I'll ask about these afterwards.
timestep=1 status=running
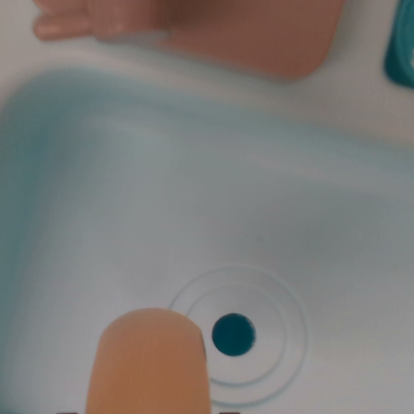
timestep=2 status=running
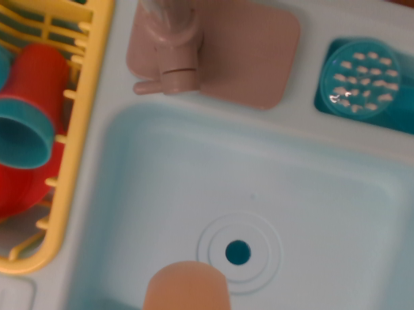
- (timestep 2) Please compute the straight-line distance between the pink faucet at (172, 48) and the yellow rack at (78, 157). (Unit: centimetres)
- Approximately 8.9 cm
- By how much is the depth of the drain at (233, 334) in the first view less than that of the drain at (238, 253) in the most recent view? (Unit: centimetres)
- 8.2 cm
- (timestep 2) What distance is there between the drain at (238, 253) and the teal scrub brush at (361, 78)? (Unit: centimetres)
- Approximately 14.4 cm
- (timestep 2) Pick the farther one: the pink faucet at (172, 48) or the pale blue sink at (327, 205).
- The pale blue sink
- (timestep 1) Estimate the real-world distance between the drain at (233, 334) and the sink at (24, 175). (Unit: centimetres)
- Approximately 10.7 cm
